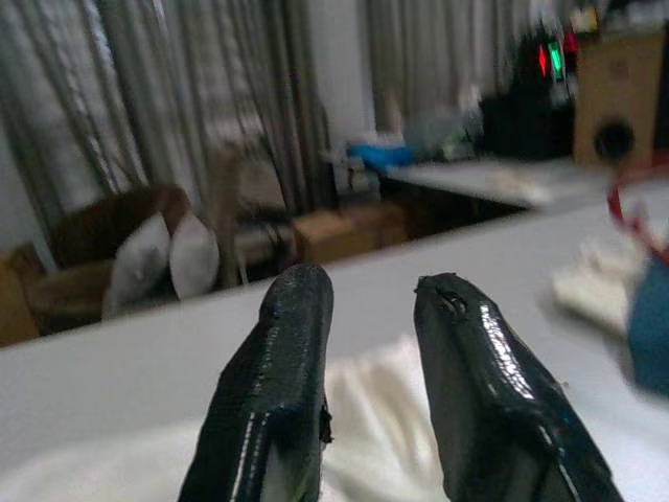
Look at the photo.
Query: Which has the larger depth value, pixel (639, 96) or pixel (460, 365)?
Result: pixel (639, 96)
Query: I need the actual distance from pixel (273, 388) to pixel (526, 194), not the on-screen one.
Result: 107.1 centimeters
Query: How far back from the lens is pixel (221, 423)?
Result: 5.9 centimeters
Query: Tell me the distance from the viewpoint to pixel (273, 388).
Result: 6.1 centimeters
